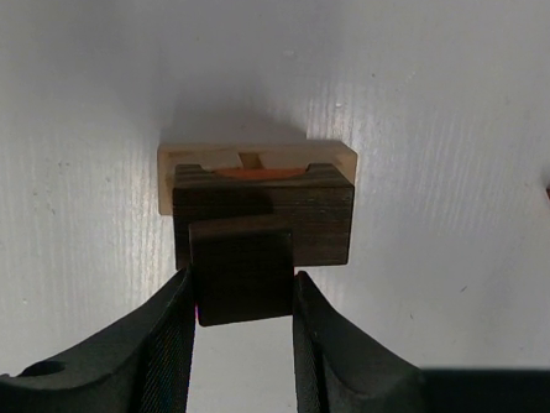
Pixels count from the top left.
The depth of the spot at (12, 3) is 18.9 centimeters.
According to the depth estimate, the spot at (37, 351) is 24.4 centimeters from the camera.
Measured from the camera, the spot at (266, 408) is 28.2 centimeters away.
